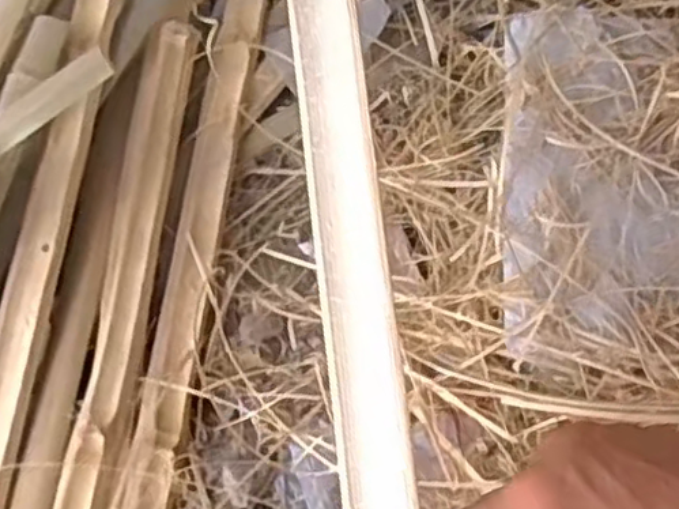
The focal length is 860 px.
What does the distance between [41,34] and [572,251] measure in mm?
507

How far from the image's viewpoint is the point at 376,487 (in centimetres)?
33.1

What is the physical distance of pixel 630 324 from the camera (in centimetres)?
66.3

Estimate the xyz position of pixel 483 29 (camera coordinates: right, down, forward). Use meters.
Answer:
(0.156, -0.243, 0.916)

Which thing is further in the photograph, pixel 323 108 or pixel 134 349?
pixel 134 349

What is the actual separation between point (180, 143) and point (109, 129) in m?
0.065

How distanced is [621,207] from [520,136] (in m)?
0.112

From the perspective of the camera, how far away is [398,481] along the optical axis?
0.329m

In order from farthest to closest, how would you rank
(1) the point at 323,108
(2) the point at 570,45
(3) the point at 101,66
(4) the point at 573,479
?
(2) the point at 570,45 → (3) the point at 101,66 → (1) the point at 323,108 → (4) the point at 573,479

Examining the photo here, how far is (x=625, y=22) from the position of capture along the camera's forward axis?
804mm

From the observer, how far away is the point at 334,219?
14.11 inches

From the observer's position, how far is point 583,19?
797 millimetres

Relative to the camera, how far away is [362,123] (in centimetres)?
36.3

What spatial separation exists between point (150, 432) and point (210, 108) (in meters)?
0.324

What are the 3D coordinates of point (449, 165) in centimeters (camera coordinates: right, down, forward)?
(10.8, -8.7, 82.9)

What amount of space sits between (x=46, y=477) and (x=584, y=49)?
58.6 cm

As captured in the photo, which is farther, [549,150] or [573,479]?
[549,150]

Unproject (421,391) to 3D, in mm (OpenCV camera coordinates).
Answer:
(70, 115, 724)

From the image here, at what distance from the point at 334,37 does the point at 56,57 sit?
0.500 meters

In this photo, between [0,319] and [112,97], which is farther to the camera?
[112,97]

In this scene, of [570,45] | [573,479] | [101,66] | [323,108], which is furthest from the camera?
[570,45]

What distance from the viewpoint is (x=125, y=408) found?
29.76 inches

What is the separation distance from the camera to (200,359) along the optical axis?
30.86 inches
